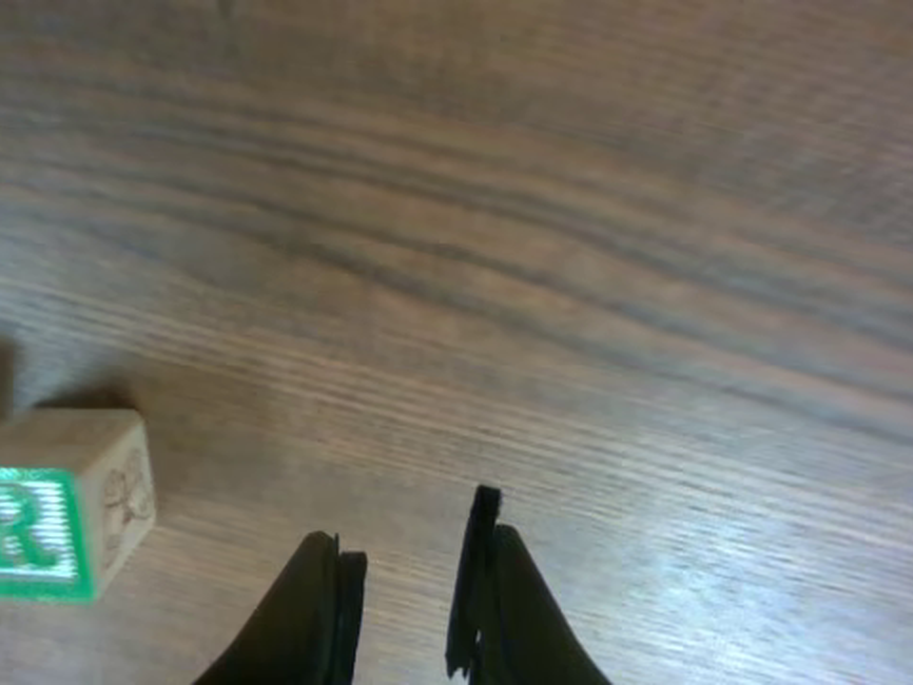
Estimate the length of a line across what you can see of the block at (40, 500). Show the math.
True size ~ 4.1 cm
Edge pixels: (40, 410), (40, 598)
Size in the image = 598 - 410 = 188 px
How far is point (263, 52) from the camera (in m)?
0.119
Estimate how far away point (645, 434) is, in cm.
13.5
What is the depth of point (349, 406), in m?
0.139
